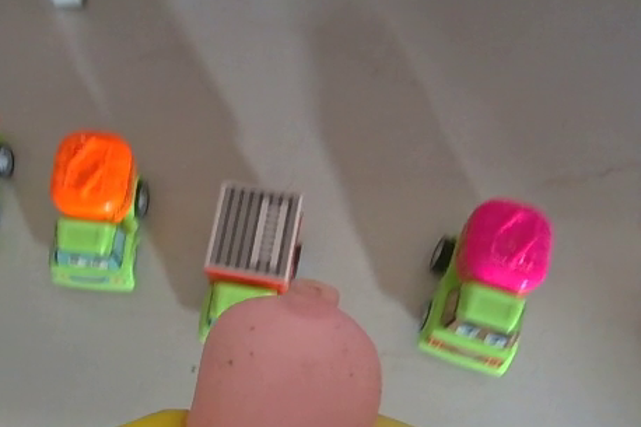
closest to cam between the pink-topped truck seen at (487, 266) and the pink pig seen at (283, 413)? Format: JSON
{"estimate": "pink pig"}

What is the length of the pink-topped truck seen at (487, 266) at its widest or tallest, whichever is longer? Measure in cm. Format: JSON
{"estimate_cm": 5.6}

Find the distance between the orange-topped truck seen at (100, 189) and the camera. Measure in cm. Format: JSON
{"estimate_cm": 17.5}

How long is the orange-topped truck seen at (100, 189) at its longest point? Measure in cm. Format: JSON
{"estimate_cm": 5.5}

